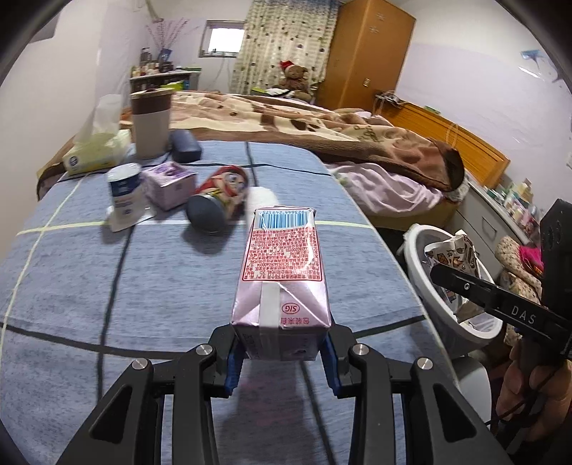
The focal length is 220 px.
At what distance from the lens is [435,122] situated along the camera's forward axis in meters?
1.123

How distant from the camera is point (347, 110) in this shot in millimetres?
1645

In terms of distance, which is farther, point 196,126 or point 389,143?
point 389,143

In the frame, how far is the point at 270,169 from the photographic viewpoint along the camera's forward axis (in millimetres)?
369

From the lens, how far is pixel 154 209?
0.784ft

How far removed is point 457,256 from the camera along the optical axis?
0.156 metres

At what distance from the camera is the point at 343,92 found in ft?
5.281

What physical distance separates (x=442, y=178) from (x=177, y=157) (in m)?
0.983

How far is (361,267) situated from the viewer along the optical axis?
0.796ft

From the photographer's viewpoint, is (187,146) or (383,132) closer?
(187,146)

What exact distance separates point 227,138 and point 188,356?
2.097 ft

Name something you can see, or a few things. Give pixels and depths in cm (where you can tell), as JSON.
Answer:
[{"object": "tall brown-and-grey cup", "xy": [150, 120], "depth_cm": 28.9}, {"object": "rolled white towel", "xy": [259, 199], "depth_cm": 26.1}, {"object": "tissue pack", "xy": [95, 154]}, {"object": "brown blanket", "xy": [322, 122], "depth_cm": 97.2}, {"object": "white bin", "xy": [422, 283], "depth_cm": 24.1}, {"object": "cartoon-printed can", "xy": [220, 200], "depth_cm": 20.6}]

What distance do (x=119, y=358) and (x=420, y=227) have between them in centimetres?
44.6

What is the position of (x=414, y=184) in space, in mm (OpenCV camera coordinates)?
(507, -259, 713)

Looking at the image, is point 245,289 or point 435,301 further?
point 435,301

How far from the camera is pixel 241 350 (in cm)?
8.7

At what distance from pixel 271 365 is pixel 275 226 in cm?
10.5

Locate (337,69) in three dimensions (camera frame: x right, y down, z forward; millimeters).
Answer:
(556, -1870, 1638)
